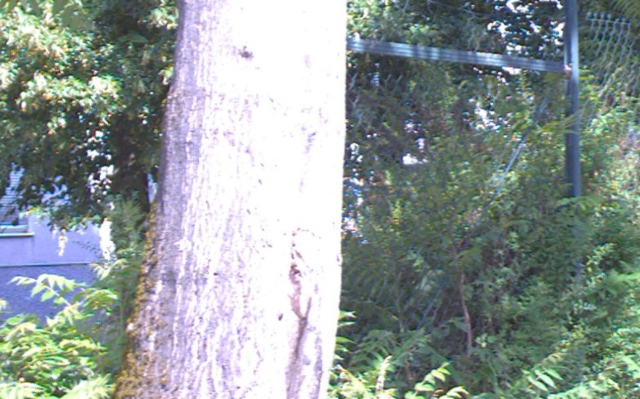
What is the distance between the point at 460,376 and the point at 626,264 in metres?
1.31

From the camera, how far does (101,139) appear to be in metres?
23.6

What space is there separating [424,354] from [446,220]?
763 millimetres

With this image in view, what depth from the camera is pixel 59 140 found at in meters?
23.5

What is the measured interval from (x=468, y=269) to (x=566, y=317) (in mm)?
507

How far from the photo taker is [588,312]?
35.4 ft

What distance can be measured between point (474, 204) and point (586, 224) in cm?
45

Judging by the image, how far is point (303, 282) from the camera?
807 centimetres

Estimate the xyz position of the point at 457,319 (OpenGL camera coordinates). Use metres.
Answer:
(0.51, -0.45, -10.55)

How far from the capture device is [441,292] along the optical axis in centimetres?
1020

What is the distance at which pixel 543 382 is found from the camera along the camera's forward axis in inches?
414

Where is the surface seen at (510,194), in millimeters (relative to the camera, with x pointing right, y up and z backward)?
(730, 16, -10822)

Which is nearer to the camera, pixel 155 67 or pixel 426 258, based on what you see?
pixel 426 258

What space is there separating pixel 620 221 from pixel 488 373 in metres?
1.15

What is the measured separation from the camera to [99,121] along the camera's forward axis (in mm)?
23933

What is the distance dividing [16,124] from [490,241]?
53.2 ft

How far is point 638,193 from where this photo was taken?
38.0 feet

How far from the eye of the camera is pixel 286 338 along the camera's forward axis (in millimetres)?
8006

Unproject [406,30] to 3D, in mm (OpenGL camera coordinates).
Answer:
(719, 1382, -23366)
